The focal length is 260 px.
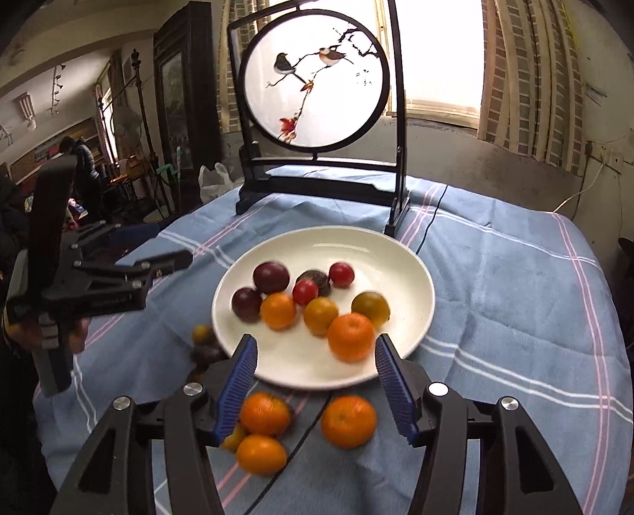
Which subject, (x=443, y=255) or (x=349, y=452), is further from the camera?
(x=443, y=255)

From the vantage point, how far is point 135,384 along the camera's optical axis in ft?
0.708

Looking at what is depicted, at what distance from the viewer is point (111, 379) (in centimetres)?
21.6

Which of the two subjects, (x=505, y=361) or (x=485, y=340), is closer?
(x=505, y=361)

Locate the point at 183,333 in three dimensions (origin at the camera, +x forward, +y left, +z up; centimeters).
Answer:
(28.3, 16.9, -9.3)

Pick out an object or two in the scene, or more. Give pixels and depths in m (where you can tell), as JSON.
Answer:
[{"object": "black cable", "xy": [430, 223]}, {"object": "orange", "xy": [351, 337], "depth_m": 0.217}, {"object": "black-framed round bird screen", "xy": [315, 74], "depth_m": 0.377}, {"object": "white plate", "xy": [399, 261], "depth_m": 0.325}]

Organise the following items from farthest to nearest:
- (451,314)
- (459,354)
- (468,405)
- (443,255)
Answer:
(443,255)
(451,314)
(459,354)
(468,405)

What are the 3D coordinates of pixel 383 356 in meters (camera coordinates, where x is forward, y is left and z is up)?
(0.104, -0.029, -0.043)

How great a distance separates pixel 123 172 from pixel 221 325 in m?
3.424

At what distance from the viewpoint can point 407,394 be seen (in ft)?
0.242

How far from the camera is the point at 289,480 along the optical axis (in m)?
0.146

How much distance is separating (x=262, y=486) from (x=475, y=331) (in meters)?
0.269

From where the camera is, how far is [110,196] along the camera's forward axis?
8.646ft

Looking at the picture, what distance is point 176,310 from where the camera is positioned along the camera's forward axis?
31.6 centimetres

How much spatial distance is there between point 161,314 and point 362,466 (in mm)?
313

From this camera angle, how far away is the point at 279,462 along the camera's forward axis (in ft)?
0.480

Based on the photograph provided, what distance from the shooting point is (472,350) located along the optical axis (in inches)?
8.93

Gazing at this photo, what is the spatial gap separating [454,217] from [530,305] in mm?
248
